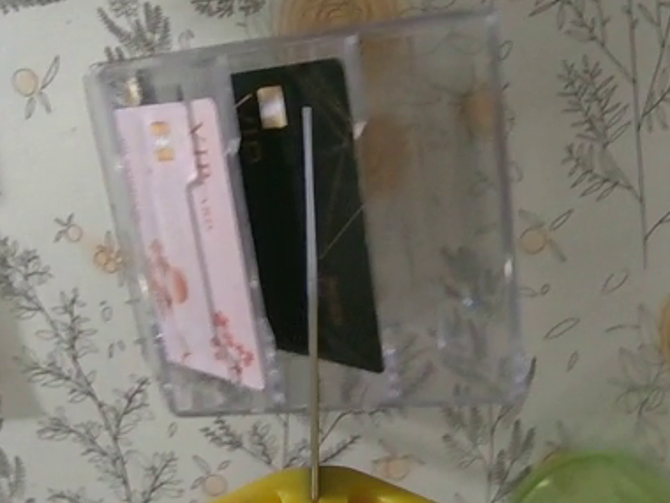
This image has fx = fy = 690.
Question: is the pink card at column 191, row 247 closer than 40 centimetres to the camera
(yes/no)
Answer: Yes

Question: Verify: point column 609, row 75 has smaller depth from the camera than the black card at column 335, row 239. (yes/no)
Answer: No

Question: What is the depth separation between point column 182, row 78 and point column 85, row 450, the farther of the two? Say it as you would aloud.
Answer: Seven centimetres

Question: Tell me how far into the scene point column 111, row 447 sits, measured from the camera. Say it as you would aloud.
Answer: Twenty-six centimetres

